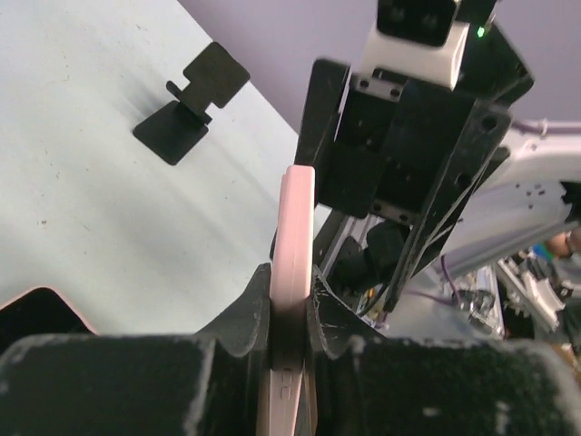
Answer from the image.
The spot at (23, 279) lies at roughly 0.31 m from the camera.
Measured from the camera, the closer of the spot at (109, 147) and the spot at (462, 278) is the spot at (109, 147).
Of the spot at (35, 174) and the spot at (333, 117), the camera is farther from the spot at (35, 174).
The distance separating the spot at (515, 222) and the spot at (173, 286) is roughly 0.44 m.
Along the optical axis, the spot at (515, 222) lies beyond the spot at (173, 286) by 0.08 m.
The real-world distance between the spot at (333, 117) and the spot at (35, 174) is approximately 0.32 m.
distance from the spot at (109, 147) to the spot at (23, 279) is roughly 0.19 m
